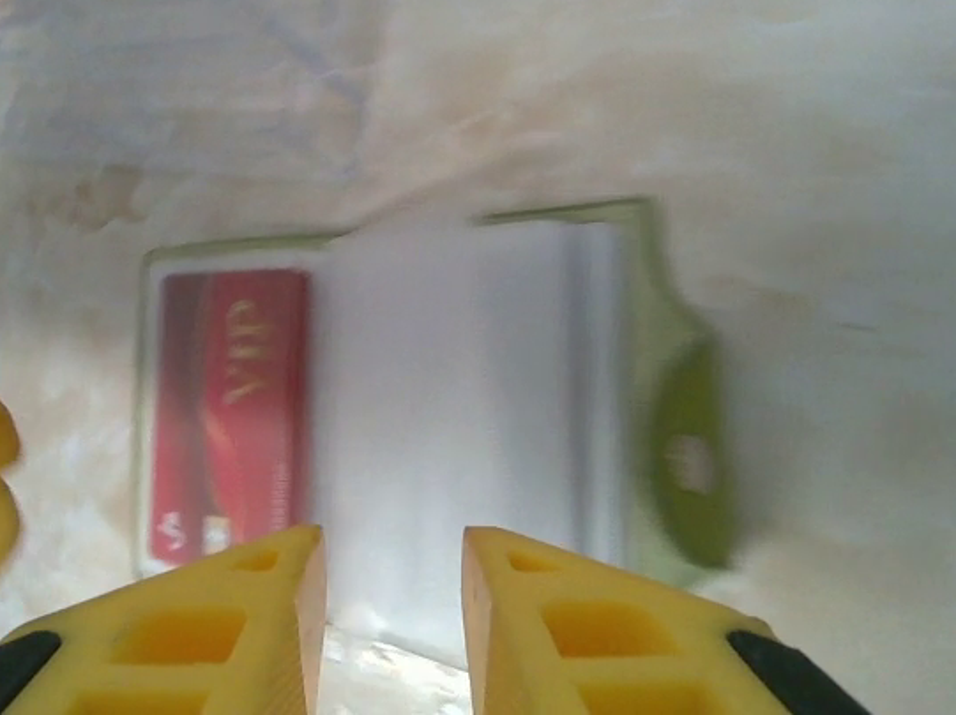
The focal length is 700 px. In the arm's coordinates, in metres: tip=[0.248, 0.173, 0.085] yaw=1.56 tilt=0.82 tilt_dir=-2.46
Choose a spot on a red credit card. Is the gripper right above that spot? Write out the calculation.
Red credit card: pixel (234, 399)
Spot straight below the gripper: (577, 498)
Error right in the picture ≈ -0.091 m
Error up in the picture ≈ 0.022 m
Picture right, in the arm's axes = (cos(yaw), sin(yaw)) = (cos(1.56), sin(1.56)) = (0.011, 1.000)
Picture up, in the arm's axes = (-sin(yaw), cos(yaw)) = (-1.000, 0.011)
Move = error right · picture right + error up · picture up = -0.091 · (0.011, 1.000) + 0.022 · (-1.000, 0.011) = (-0.023, -0.091) m
Goal = tip + move = (0.248, 0.173) + (-0.023, -0.091) = (0.225, 0.082) m
Length of the move = √((-0.023)² + (-0.091)²) = 0.094 m
Lined up (within 0.02 m)? 0.094 ≥ 0.02, so no
